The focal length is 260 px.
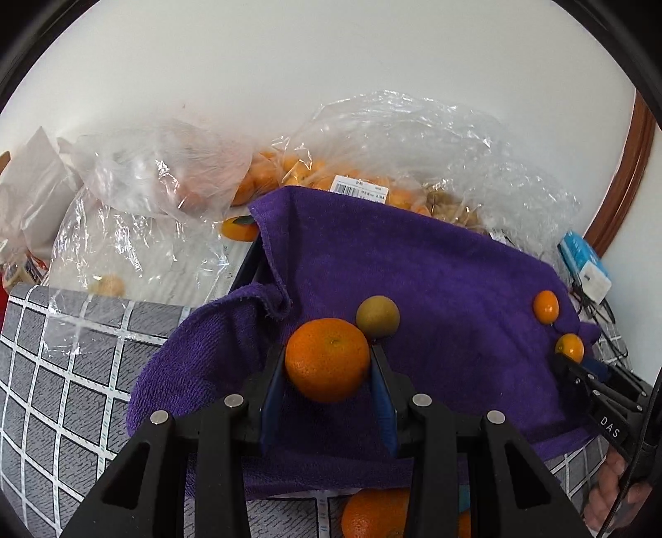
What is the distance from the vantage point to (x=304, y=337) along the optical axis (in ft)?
0.348

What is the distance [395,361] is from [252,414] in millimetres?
104

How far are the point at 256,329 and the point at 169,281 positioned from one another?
81 millimetres

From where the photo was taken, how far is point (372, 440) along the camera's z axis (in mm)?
113

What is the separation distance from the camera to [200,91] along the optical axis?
230 millimetres

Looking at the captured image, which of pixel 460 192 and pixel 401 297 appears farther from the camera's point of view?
pixel 460 192

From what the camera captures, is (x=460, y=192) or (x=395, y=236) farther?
(x=460, y=192)

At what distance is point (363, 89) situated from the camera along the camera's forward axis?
24.4 cm

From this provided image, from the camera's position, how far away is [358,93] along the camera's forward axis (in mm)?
248

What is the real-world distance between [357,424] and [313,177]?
0.227 m

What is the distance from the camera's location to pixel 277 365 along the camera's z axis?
0.098 m

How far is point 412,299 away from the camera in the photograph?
0.617 feet

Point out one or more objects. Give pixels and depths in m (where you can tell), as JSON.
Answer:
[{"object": "white grid", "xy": [62, 373]}, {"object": "greenish-brown fruit", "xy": [377, 317], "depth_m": 0.146}, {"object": "purple towel", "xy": [435, 282], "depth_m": 0.208}, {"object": "mandarin", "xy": [327, 359], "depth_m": 0.099}, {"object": "plain white wall", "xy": [331, 62]}]

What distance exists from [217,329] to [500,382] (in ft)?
0.626

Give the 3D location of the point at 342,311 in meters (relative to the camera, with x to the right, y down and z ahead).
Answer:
(0.010, 0.017, 0.170)

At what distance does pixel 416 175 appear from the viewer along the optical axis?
274mm

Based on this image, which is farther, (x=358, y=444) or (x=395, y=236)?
(x=395, y=236)

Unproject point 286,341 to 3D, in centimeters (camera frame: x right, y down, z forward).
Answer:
(-2.4, 3.2, 14.5)
